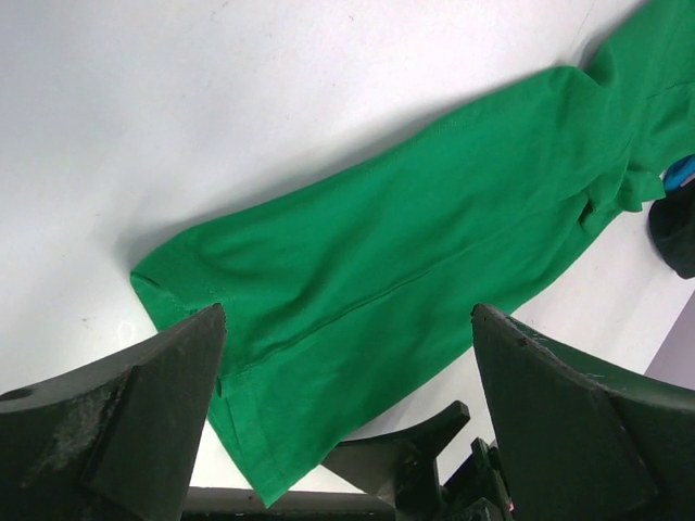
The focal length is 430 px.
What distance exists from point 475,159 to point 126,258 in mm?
243

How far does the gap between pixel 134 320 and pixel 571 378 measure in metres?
0.205

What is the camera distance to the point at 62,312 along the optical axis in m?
0.197

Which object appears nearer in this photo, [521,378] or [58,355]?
[521,378]

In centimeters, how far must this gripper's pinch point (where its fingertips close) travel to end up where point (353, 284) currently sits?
13.8

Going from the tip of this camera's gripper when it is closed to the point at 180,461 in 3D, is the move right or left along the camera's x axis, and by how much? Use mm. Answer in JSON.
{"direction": "left", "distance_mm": 43}

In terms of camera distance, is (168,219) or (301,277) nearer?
(168,219)

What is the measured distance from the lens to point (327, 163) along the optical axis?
9.80 inches

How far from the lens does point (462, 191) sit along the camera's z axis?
1.047 feet

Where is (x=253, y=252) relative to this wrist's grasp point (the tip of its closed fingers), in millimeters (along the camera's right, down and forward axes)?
(-52, -24, 84)

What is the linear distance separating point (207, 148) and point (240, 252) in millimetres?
56

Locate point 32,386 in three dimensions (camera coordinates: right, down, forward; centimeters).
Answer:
(-6.2, 2.4, 8.1)

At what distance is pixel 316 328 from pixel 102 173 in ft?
0.506

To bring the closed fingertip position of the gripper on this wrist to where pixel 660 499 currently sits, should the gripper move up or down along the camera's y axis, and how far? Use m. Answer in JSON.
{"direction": "down", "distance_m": 0.018}

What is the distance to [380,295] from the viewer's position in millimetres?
306

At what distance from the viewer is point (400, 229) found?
296 mm

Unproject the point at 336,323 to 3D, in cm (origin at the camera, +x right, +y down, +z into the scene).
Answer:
(-1.0, 4.1, 29.1)

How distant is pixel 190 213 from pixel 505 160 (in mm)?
244

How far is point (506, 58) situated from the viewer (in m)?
0.302

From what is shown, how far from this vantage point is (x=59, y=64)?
0.165m

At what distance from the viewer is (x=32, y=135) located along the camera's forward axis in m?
0.168

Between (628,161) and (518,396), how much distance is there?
414mm

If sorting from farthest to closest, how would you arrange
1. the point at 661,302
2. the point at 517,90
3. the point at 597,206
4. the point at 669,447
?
the point at 661,302
the point at 597,206
the point at 517,90
the point at 669,447

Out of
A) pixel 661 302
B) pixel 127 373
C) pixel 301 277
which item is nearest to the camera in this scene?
pixel 127 373

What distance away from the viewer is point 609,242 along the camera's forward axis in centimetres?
49.8

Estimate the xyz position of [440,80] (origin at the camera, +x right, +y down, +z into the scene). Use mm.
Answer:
(58, -119, 275)

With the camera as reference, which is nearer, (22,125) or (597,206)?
(22,125)
